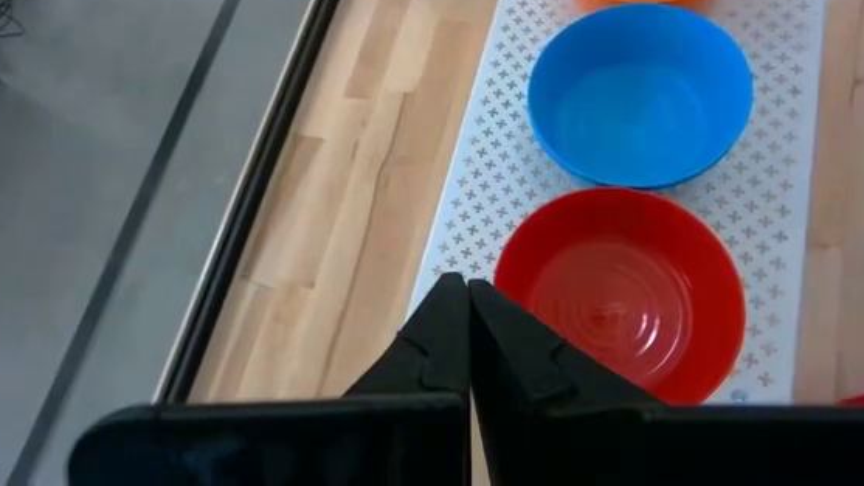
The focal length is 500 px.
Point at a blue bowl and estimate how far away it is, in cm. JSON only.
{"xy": [641, 84], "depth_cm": 32.5}
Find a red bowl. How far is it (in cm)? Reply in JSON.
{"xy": [616, 266], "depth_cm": 28.3}
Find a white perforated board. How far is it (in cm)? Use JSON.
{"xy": [748, 197], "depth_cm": 29.6}
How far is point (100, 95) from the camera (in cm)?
198.6
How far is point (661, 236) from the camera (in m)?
0.269
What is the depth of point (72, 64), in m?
2.099
